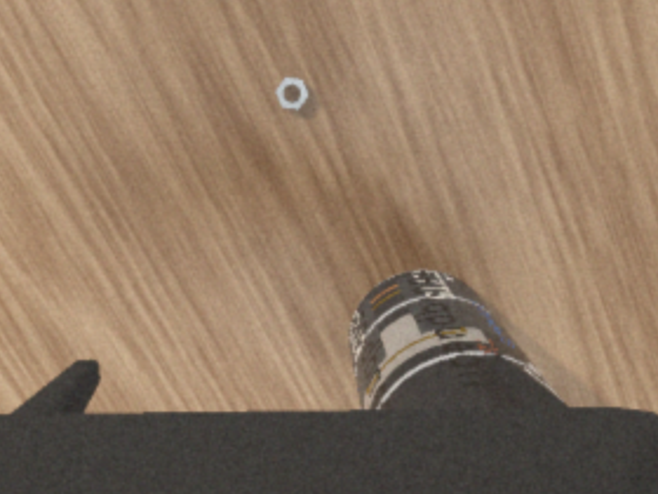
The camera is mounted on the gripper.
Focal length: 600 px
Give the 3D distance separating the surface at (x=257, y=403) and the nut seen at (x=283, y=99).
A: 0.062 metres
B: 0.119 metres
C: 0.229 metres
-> B: 0.119 metres
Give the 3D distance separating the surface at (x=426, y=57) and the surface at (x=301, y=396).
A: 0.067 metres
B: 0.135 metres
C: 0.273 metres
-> B: 0.135 metres
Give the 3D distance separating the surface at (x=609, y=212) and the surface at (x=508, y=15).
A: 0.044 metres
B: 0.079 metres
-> B: 0.079 metres
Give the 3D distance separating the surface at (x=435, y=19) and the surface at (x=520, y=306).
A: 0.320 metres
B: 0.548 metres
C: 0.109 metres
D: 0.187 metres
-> C: 0.109 metres
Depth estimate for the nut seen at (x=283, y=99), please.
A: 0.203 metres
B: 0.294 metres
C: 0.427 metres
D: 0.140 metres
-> A: 0.203 metres
